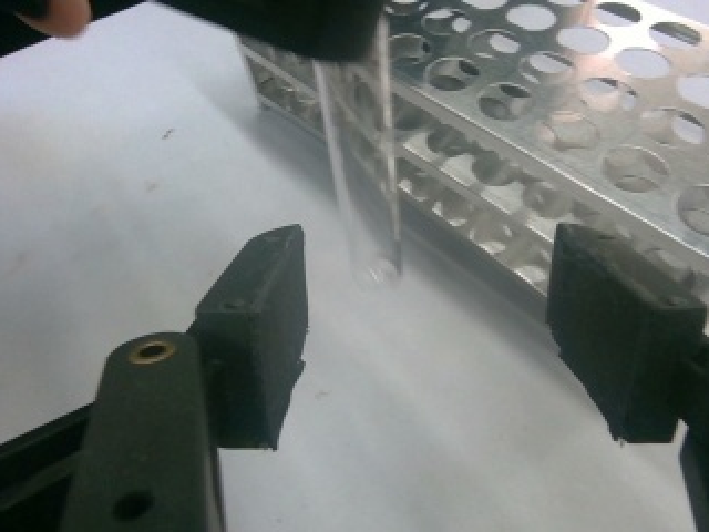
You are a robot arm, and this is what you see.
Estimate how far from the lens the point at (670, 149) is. Looks like 13.5 centimetres.
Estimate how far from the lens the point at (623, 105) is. Looks like 14.8 centimetres.
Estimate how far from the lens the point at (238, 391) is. Looks like 8.0 centimetres.
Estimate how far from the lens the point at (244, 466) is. Looks like 17.3 centimetres.
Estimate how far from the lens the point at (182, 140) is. Looks like 27.5 centimetres.
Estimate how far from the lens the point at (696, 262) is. Looks like 11.8 centimetres.
